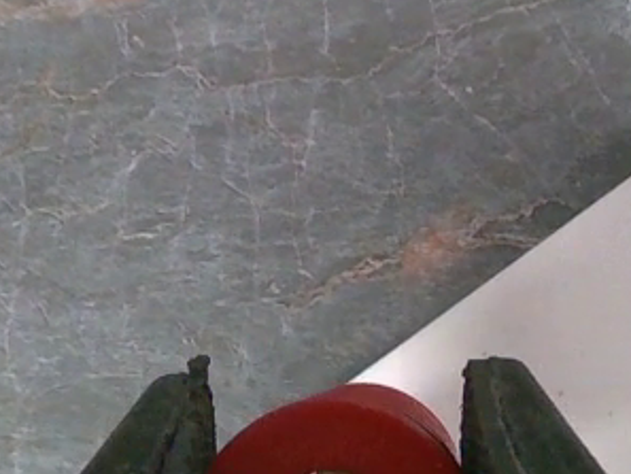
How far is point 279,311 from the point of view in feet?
0.653

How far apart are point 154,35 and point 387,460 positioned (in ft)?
0.532

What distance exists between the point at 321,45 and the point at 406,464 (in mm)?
146

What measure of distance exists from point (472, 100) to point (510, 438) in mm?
141

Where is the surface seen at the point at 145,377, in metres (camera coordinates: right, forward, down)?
(-0.040, 0.200, 0.032)

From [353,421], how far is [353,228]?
11.6 centimetres

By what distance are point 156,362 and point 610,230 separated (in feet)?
0.354

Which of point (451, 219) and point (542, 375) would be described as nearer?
point (542, 375)

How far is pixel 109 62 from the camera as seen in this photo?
0.219 m

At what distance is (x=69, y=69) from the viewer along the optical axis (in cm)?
22.1

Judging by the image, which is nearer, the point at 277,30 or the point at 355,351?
the point at 355,351

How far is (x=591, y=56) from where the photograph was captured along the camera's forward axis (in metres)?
0.201

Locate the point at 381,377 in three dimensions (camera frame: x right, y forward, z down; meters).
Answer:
(0.014, 0.177, 0.029)

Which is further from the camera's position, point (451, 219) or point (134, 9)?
point (134, 9)

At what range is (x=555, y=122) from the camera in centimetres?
19.9

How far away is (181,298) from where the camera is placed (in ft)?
0.666

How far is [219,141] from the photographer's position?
0.690ft

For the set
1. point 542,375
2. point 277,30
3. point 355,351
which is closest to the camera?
point 542,375

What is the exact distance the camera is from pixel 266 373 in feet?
0.645

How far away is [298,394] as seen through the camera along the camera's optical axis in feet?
0.637

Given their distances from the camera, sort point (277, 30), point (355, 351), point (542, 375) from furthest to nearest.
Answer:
point (277, 30) > point (355, 351) > point (542, 375)

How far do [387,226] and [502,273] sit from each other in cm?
3.2

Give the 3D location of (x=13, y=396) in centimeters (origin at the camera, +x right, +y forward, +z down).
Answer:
(-7.2, 20.4, 3.8)
